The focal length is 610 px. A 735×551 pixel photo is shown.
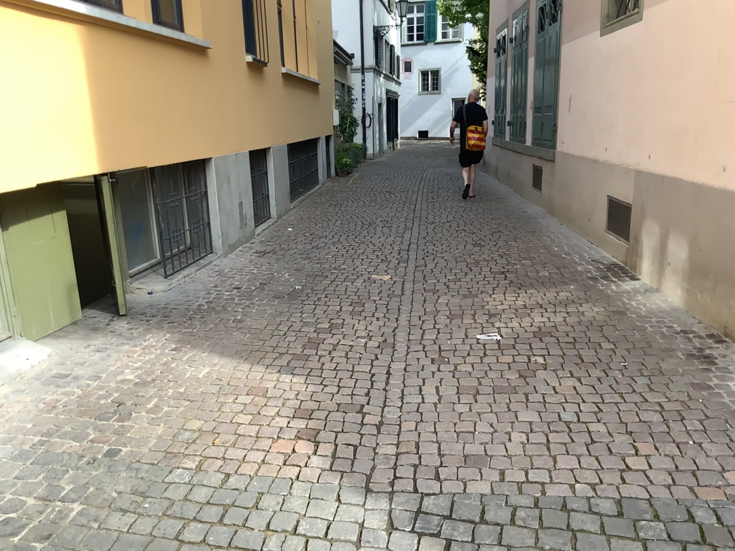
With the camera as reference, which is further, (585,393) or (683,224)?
(683,224)

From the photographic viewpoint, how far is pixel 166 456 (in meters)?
2.69

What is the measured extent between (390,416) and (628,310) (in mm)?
2305

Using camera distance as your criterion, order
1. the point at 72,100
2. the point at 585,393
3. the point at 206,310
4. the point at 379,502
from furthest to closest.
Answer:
the point at 206,310 > the point at 72,100 > the point at 585,393 > the point at 379,502

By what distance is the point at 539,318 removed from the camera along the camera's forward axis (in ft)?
14.4

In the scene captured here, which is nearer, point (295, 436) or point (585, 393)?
point (295, 436)

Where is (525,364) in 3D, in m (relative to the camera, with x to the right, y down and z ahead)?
(0.97, 0.53, 3.62)

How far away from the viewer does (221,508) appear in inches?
92.4

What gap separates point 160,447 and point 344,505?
93 centimetres

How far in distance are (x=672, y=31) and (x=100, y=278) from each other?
186 inches

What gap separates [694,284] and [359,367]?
7.84 ft

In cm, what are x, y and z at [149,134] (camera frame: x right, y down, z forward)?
(-165, -109, 473)

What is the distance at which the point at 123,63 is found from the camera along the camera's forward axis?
4.37 meters

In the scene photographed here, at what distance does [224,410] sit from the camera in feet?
10.2

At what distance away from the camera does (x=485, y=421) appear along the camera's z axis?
2992mm

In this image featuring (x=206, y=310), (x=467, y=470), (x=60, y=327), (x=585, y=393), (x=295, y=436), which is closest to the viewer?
(x=467, y=470)

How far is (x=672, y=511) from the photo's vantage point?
2.28 m

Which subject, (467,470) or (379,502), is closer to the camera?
(379,502)

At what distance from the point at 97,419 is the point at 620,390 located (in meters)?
2.67

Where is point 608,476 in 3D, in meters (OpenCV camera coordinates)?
(1.01, 0.82, 2.50)

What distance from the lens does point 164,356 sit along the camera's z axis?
3793 mm

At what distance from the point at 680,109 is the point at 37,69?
170 inches

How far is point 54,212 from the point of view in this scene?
414cm
